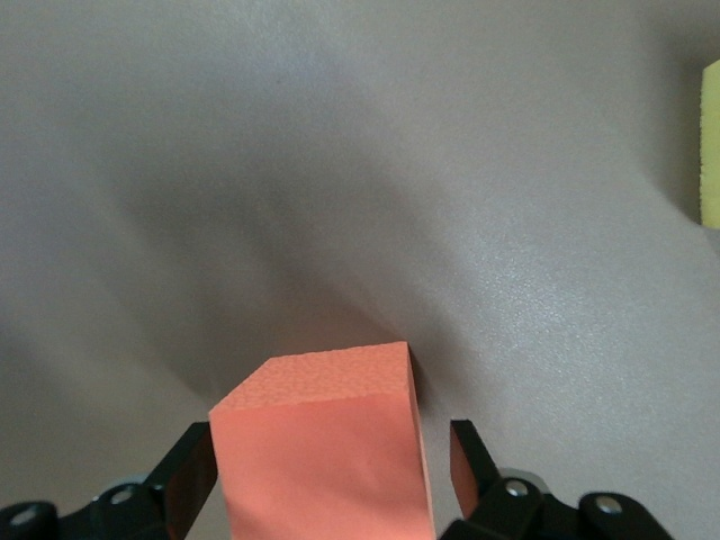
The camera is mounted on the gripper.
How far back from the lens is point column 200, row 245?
Maybe 0.18m.
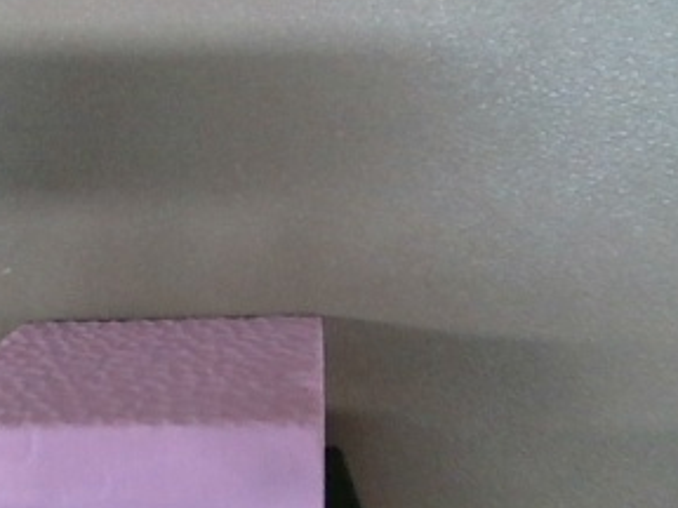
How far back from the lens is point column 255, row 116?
Maybe 0.17m.
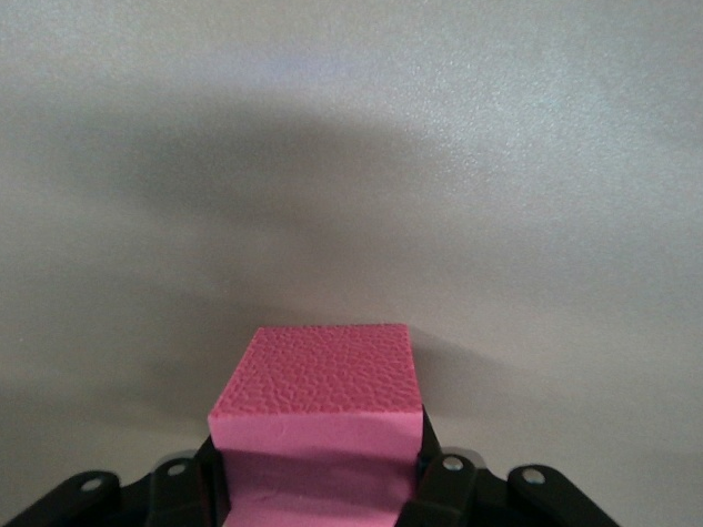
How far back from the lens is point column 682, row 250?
Maybe 0.15m.
